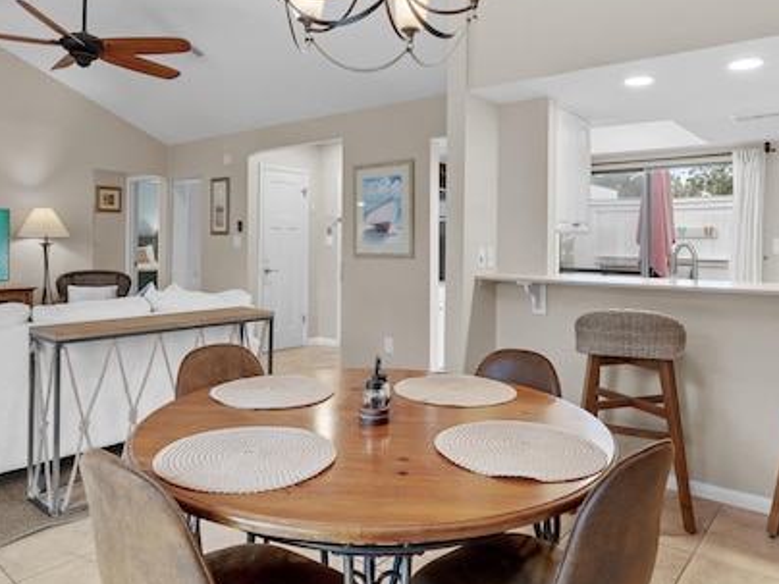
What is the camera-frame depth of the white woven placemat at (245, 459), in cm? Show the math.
Edge pixels: (151, 460), (336, 459)
Physical size across the view ~ 38.0 cm
Size in pixels = sqrt((336 - 151)**2 + (460 - 459)**2) = 185 px
Focal length ~ 600 px
Depth = focal length * physical size / size in pixels = 600 * 38.0 / 185 = 123.2 cm
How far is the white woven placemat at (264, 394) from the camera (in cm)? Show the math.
Edge pixels: (208, 392), (334, 392)
Physical size across the view ~ 37.2 cm
Size in pixels = 334 - 208 = 126 px
Depth = focal length * physical size / size in pixels = 600 * 37.2 / 126 = 177.1 cm
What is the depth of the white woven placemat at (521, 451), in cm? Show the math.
Edge pixels: (433, 441), (610, 460)
Physical size across the view ~ 38.5 cm
Size in pixels = sqrt((610 - 433)**2 + (460 - 441)**2) = 178 px
Depth = focal length * physical size / size in pixels = 600 * 38.5 / 178 = 129.8 cm
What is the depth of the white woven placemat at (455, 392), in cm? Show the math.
Edge pixels: (393, 385), (517, 394)
Physical size across the view ~ 37.9 cm
Size in pixels = sqrt((517 - 393)**2 + (394 - 385)**2) = 124 px
Depth = focal length * physical size / size in pixels = 600 * 37.9 / 124 = 183.4 cm
